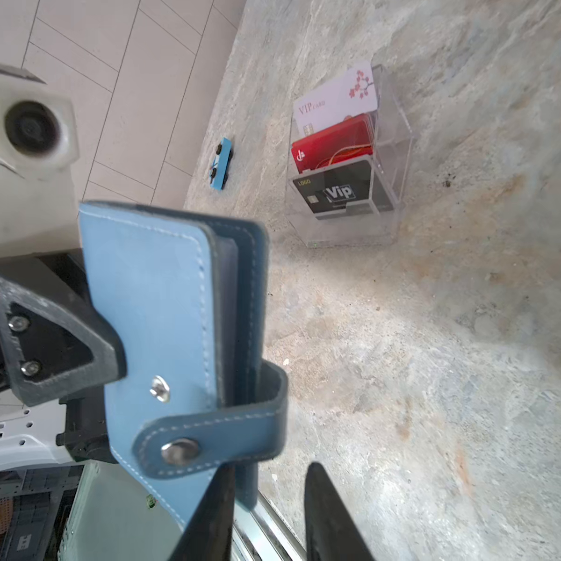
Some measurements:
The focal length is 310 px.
**If this picture were projected onto a screen, which side would the blue card holder seen at (175, 267) be on for the audience in front: right or left?**
Left

**A vertical line starts at the photo's centre and slides sideways. To cross the blue card holder seen at (175, 267) before reaching a side edge, which way should it slide, left or right?**
Left

